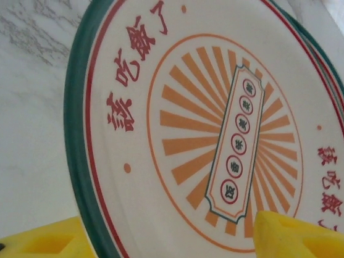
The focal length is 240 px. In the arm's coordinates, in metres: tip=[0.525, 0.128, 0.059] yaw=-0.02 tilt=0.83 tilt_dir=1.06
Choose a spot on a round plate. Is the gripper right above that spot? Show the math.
Round plate: at (235, 123)
Where the gripper would land: (162, 216)
Gap right in the picture ≈ 0.056 m
Gap up in the picture ≈ 0.059 m
Picture right, in the arm's axes = (cos(yaw), sin(yaw)) = (cos(-0.02), sin(-0.02)) = (1.000, -0.020)
Picture up, in the arm's axes = (-sin(yaw), cos(yaw)) = (0.020, 1.000)
Move = gap right × picture right + gap up × picture up = 0.056 × (1.000, -0.020) + 0.059 × (0.020, 1.000) = (0.057, 0.058) m
Goal = tip + move = (0.525, 0.128) + (0.057, 0.058) = (0.582, 0.186) m
Distance to move = √(0.057² + 0.058²) = 0.081 m
Lined up (within 0.02 m)? 0.081 ≥ 0.02, so no
